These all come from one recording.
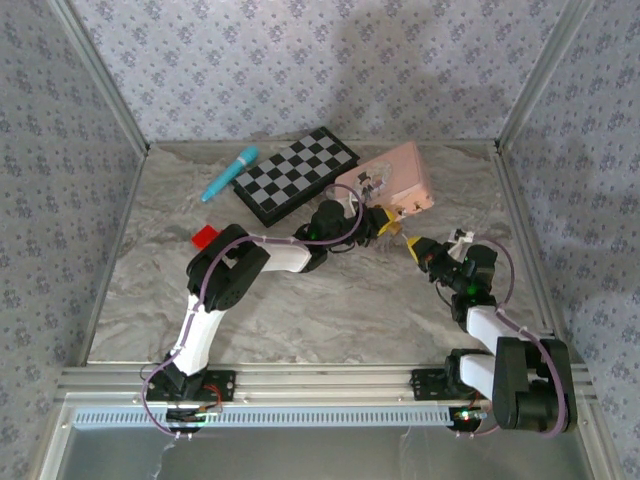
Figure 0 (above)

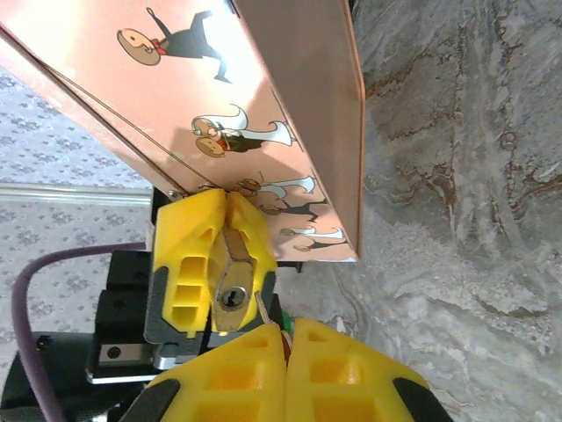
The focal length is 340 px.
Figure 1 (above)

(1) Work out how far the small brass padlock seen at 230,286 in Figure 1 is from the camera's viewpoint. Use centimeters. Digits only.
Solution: 11.5
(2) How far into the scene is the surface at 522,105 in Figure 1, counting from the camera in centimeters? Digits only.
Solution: 16.8
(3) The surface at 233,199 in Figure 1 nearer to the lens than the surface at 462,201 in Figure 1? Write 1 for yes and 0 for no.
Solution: 1
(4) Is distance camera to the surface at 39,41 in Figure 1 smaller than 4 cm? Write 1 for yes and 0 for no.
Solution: 0
